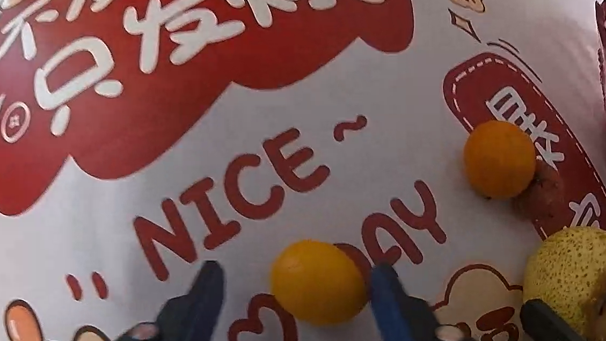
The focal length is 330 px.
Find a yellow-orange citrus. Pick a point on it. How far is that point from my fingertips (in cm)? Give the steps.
Where the fingertips would meet: at (291, 272), depth ≈ 13.1 cm
Yellow-orange citrus: at (319, 283), depth ≈ 11.0 cm
Ahead = object depth - fingertip depth = 11.0 - 13.1 = -2.1 cm
Right of the fingertips ≈ 1.0 cm
Down from the fingertips ≈ -0.1 cm
Straight-line distance = √(ahead² + right² + down²) = √((-2.1)² + 1.0² + (-0.1)²) = 2.3 cm
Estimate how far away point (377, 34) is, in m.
0.184
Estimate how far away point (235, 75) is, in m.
0.166
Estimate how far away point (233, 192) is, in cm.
14.5
